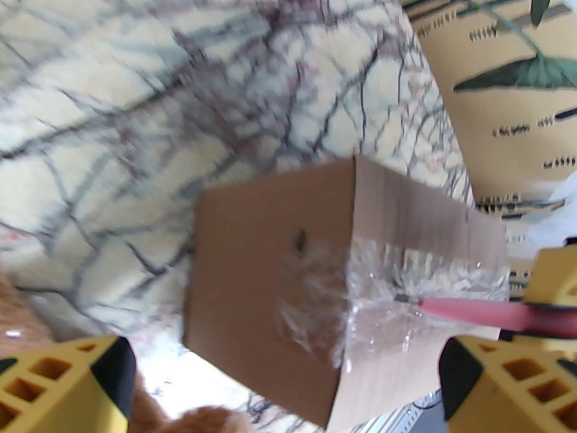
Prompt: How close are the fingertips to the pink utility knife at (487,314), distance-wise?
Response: Around 9.4 centimeters, I'd say.

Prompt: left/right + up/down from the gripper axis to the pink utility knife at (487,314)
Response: The gripper should go 8.9 centimeters to the right and 2.2 centimeters down.

